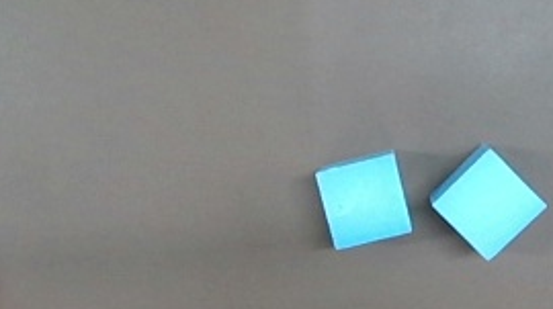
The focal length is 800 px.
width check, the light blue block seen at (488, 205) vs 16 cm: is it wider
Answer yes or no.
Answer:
No.
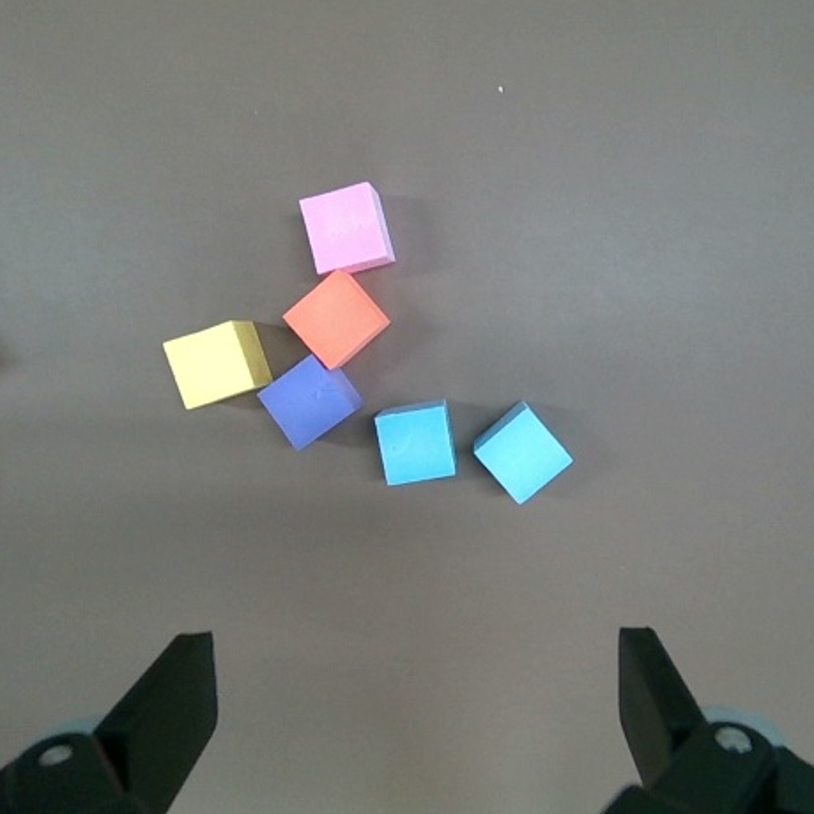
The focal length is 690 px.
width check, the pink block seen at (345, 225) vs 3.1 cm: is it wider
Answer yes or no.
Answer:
Yes.
